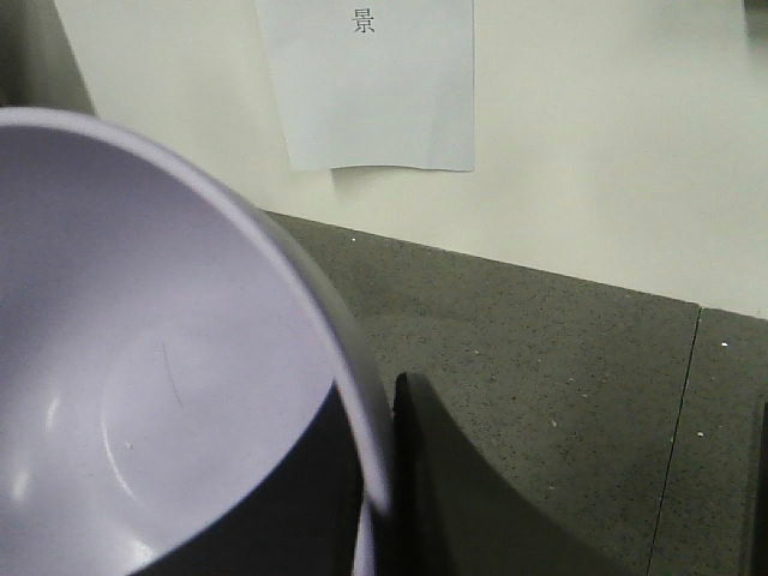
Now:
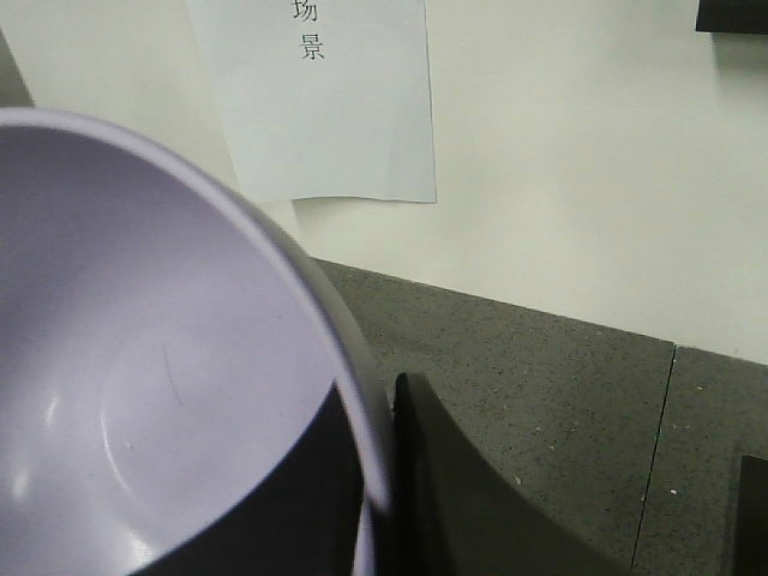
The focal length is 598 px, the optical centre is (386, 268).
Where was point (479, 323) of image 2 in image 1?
[512, 287]
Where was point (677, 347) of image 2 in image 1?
[702, 308]
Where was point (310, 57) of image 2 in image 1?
[361, 30]
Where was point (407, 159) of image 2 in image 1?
[448, 128]
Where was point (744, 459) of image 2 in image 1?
[767, 405]
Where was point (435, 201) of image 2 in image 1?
[473, 169]
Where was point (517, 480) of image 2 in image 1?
[553, 423]
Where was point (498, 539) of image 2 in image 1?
on the gripper
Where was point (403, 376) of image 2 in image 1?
on the gripper
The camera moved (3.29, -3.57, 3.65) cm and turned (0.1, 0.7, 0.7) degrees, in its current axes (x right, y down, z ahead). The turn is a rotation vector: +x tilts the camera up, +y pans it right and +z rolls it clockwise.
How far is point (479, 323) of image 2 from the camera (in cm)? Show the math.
In image 1: (512, 287)
Lens distortion: small
Without the rotation = (512, 287) rotated by (-0.1, -0.7, -0.7) degrees = (505, 287)
Shift in y = 287 - 323 = -36 px
Pixels from centre = 287 - 268 = 19 px
Depth = (focal length * move down - pixels from centre * move ahead) / shift = (598 * (-3.57) - 19 * 3.65) / (-36) = (-2134.86 - 69.35) / (-36) = -2204.21 / (-36) = 61.2 cm
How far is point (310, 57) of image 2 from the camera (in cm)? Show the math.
In image 1: (361, 30)
Lens distortion: small
Without the rotation = (361, 30) rotated by (-0.1, -0.7, -0.7) degrees = (351, 31)
Shift in x = 351 - 310 = 41 px
Pixels from centre = 351 - 386 = -35 px
Depth = (focal length * move right - pixels from centre * move ahead) / shift = (598 * 3.29 - (-35) * 3.65) / 41 = (1967.42 - (-127.75)) / 41 = 2095.17 / 41 = 51.1 cm
